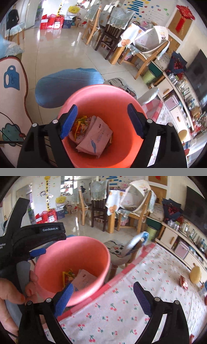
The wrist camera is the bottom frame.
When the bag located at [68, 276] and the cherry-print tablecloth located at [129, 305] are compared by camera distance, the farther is the bag.
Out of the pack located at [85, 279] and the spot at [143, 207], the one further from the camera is the spot at [143, 207].
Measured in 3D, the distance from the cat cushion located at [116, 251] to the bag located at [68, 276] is 41 centimetres.
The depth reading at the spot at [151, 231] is 118 centimetres.
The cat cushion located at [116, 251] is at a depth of 59 centimetres.
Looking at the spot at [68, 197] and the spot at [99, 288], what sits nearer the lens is the spot at [99, 288].
